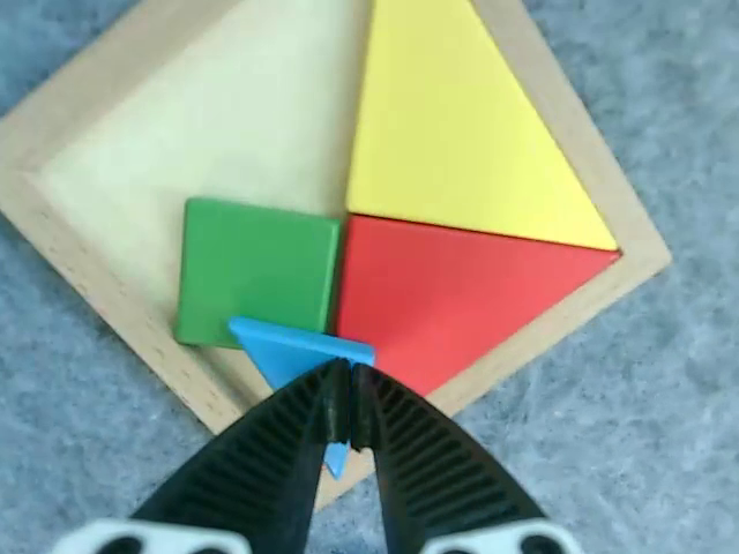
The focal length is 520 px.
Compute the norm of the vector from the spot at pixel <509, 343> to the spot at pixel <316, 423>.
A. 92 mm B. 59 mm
B

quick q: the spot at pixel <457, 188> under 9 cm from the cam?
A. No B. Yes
A

